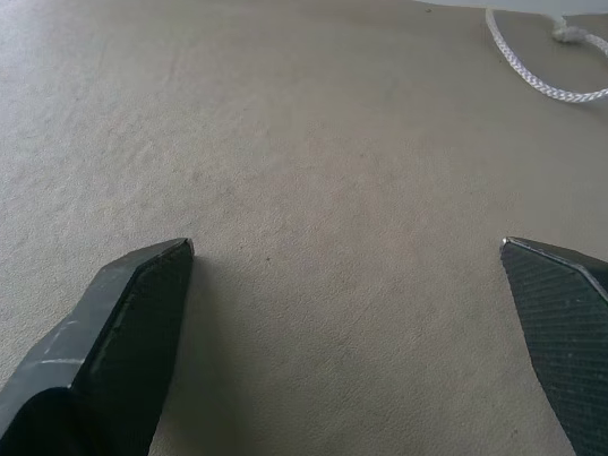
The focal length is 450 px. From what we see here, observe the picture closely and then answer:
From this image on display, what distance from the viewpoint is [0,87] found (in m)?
0.128

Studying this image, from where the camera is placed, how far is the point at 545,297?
0.083m

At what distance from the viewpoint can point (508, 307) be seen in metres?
0.100

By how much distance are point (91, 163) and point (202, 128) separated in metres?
0.030

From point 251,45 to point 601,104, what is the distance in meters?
0.120

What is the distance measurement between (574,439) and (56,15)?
185 millimetres

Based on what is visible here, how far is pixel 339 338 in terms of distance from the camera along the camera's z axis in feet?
0.304

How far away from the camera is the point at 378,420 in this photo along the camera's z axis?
3.28 inches

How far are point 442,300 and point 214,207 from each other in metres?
0.058

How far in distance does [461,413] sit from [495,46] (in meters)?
0.132

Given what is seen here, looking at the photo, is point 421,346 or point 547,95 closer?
point 421,346

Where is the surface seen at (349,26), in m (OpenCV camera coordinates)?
(0.016, -0.072, 0.158)

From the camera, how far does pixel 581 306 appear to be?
7.2 centimetres

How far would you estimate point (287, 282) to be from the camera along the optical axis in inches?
3.93

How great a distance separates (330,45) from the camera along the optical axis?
15.0 cm

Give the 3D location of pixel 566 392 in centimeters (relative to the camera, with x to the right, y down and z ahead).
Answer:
(4.5, 2.8, 7.5)

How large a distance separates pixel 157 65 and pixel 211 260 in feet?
0.237

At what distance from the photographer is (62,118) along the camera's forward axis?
0.400 feet

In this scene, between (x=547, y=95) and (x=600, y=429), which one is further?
(x=547, y=95)

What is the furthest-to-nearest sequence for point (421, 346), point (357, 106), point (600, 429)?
point (357, 106) > point (421, 346) > point (600, 429)

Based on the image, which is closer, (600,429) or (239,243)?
(600,429)

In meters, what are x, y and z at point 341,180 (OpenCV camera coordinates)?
(0.010, -0.013, 0.117)

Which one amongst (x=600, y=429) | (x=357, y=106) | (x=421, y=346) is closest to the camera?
(x=600, y=429)
